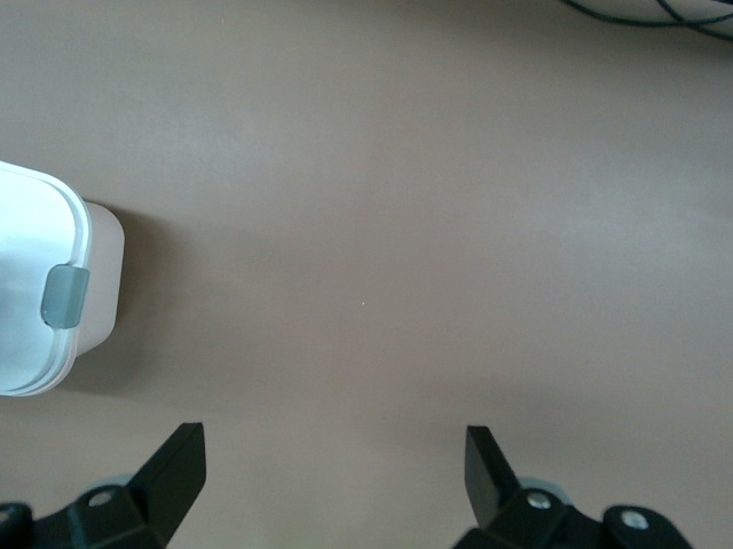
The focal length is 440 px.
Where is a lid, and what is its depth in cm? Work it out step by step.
Location: (44, 216)
Opposite edges: (45, 174), (45, 387)
Size in the image = 387 − 174 = 213 px
Real size ≈ 22.4 cm
Distance from the camera = focal length × real size ÷ size in the image = 440 × 22.4 ÷ 213 = 46.3 cm
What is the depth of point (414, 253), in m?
0.616
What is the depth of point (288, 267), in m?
0.612
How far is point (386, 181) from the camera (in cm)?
60.6
